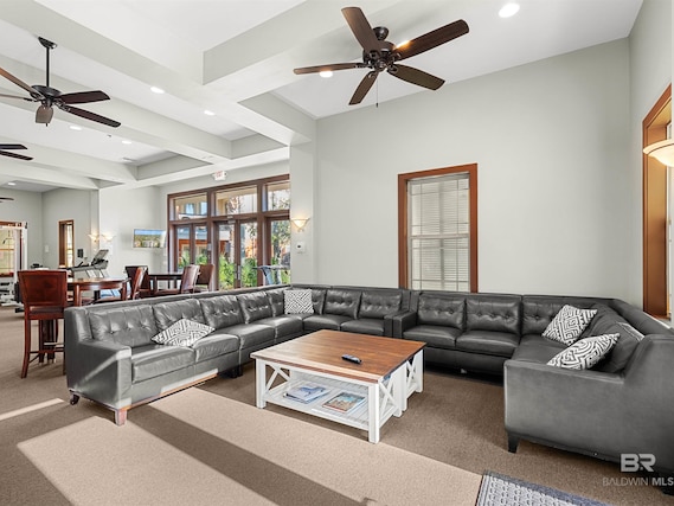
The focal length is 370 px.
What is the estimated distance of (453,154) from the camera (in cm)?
503

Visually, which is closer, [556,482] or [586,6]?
[556,482]

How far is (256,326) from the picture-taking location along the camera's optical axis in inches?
173

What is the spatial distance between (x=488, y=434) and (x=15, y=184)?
44.7 ft

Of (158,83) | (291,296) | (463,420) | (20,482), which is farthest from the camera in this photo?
(291,296)

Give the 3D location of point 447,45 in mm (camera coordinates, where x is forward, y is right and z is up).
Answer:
(4077, 1196, 2264)

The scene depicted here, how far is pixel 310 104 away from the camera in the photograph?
5.61 metres

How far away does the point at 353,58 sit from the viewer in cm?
382

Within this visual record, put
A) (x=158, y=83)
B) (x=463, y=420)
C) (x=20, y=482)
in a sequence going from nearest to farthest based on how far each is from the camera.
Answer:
(x=20, y=482), (x=463, y=420), (x=158, y=83)

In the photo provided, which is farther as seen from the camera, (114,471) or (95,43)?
(95,43)

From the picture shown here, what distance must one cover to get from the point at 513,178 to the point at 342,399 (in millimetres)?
3406

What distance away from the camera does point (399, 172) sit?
17.8ft

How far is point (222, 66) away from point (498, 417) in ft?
14.2

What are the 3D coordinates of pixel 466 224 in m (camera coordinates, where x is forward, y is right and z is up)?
(5.06, 1.74, 0.38)

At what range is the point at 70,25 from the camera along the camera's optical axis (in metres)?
2.96

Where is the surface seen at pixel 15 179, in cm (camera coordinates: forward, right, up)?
(838, -760, 174)

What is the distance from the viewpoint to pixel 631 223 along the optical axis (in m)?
3.98

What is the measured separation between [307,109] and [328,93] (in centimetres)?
73

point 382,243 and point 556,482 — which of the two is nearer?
point 556,482

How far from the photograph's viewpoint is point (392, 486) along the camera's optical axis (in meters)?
2.16

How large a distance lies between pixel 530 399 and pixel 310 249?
4.22 metres

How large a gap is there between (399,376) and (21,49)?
5.17 m

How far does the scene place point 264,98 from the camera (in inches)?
202
